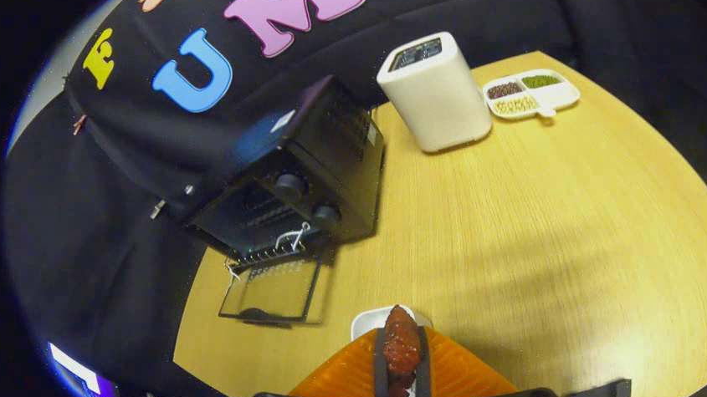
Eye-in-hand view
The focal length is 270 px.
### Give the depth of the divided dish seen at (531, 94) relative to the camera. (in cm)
Approx. 35.4 centimeters.

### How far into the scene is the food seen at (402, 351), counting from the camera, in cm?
Approx. 9.3 centimeters.

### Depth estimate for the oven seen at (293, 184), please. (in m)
Approx. 0.303 meters.

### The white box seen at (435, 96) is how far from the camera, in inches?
Approx. 12.7 inches.

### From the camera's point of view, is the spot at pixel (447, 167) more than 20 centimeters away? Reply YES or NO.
YES.

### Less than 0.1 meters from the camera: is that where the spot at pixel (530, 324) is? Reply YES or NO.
NO.

